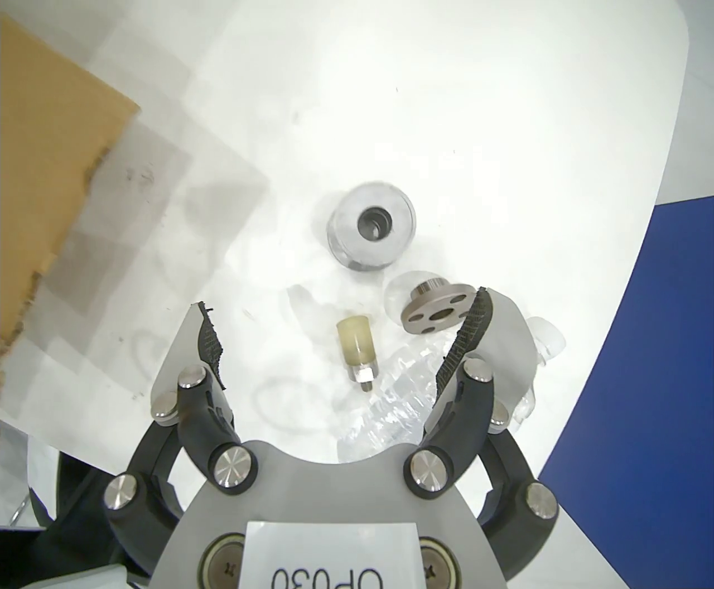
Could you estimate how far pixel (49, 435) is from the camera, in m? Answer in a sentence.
Looking through the camera, pixel (49, 435) is about 0.25 m away.
